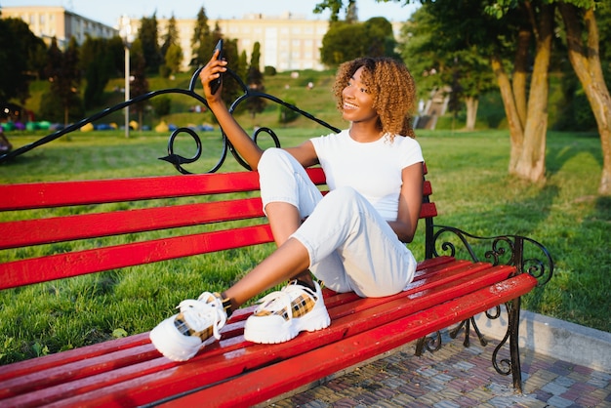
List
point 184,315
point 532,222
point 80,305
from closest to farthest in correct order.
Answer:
point 184,315
point 80,305
point 532,222

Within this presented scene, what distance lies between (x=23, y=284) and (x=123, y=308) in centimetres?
147

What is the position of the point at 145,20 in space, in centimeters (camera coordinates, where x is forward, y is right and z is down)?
(6656, -1758, -2026)

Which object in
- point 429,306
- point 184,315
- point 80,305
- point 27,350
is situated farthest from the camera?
point 80,305

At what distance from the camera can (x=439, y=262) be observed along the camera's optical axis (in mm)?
3266

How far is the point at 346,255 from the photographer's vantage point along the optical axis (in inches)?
90.5

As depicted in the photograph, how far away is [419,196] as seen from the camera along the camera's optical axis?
9.23 ft

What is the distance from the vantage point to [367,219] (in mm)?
2219

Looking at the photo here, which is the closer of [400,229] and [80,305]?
[400,229]

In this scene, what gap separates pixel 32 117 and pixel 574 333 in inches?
1389

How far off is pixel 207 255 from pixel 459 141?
65.2ft

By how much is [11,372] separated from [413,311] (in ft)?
4.73

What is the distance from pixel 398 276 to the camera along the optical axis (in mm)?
2457

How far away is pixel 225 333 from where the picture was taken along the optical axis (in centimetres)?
204

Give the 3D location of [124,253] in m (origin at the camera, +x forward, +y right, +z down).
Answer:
(2.27, -0.68, 0.18)

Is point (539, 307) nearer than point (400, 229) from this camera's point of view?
No

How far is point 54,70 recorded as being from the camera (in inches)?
1174

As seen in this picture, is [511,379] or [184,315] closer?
[184,315]

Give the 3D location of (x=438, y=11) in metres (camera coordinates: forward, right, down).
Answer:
(9.84, 2.17, -3.14)

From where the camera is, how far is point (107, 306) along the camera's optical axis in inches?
140

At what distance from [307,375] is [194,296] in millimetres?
2081

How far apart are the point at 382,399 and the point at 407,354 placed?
1.91 feet

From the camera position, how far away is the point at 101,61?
43500mm
